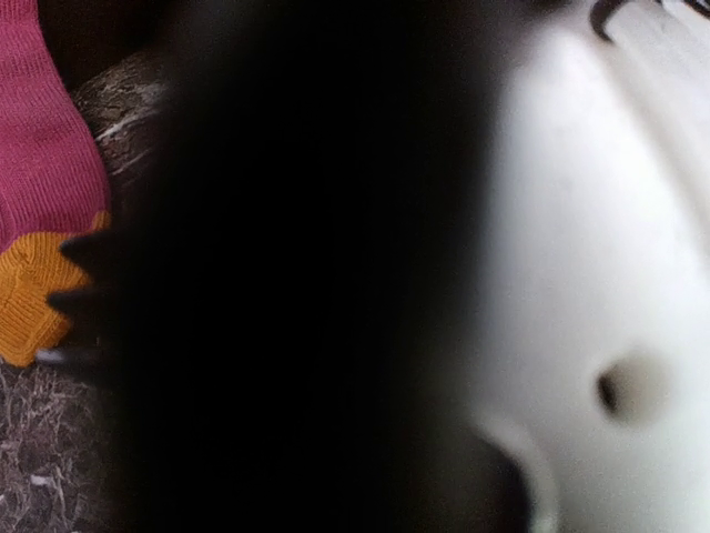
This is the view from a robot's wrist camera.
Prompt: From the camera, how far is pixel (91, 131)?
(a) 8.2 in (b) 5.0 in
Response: b

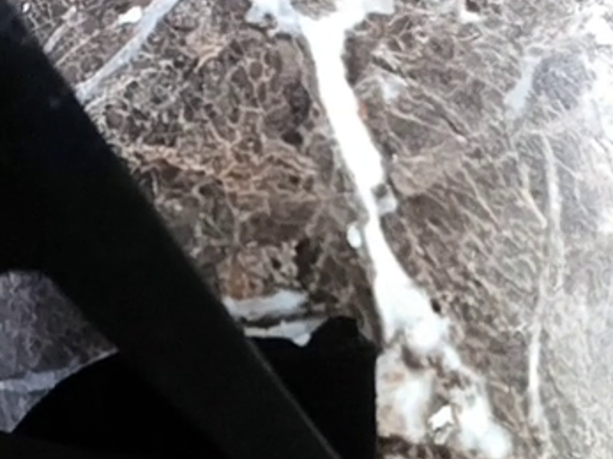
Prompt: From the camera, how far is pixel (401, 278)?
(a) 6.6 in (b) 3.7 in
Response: b

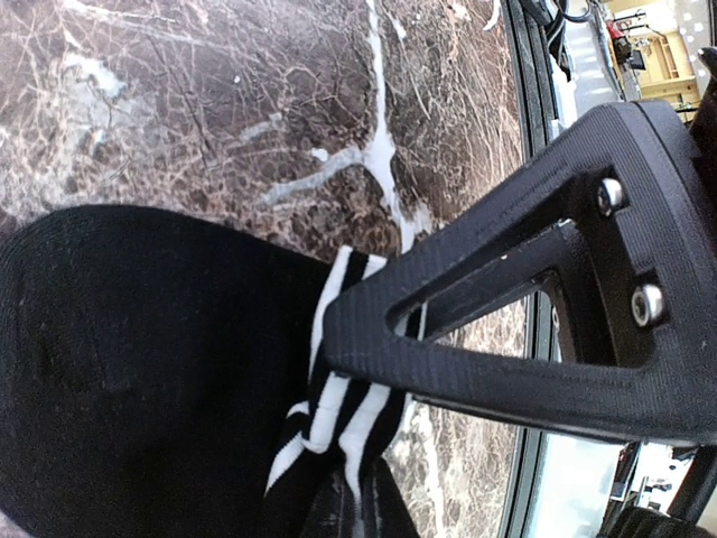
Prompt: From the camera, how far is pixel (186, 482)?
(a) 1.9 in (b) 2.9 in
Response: b

